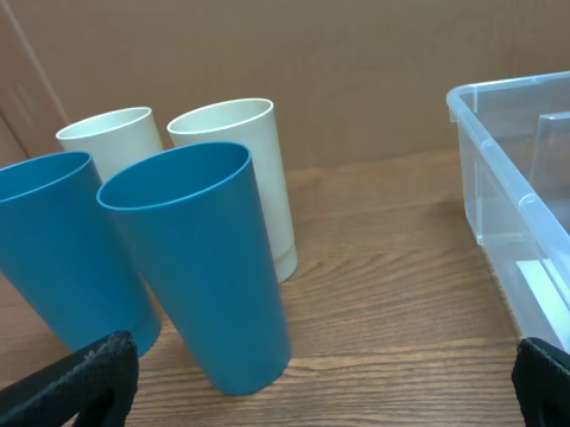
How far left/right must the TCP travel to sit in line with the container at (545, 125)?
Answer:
right: 21.7 cm
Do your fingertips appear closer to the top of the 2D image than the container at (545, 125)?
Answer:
no
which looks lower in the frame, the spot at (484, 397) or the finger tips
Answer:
the spot at (484, 397)
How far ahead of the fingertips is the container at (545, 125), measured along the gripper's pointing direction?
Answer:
31.4 cm
